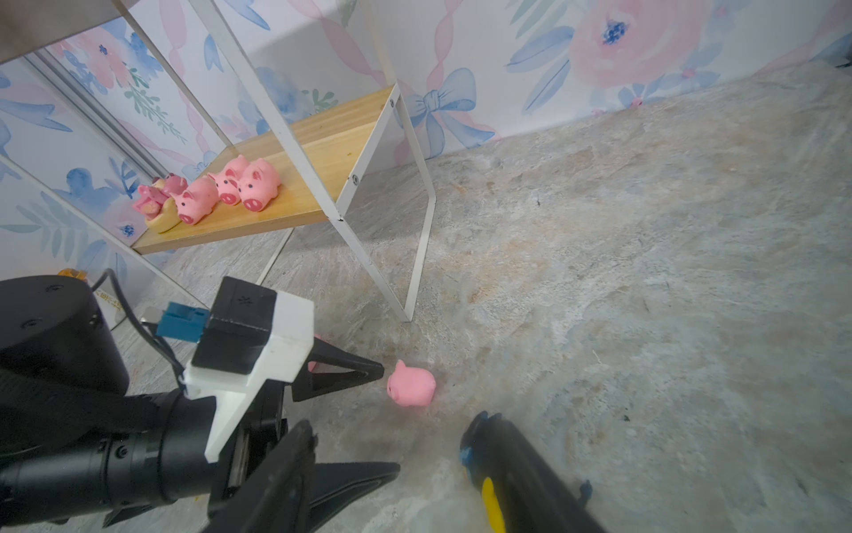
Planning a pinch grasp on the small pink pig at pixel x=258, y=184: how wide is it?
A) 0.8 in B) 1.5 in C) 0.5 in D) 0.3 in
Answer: B
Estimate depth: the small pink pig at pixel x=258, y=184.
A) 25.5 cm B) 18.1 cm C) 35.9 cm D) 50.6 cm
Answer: A
